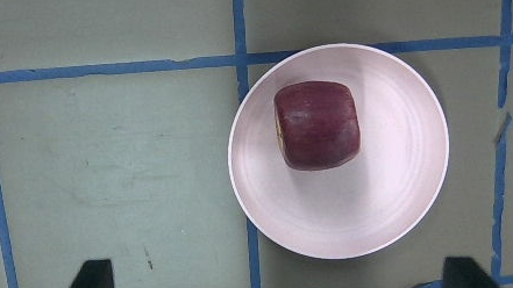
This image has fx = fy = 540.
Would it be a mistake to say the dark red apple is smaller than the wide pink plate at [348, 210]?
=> No.
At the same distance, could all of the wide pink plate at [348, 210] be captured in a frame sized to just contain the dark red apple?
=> No.
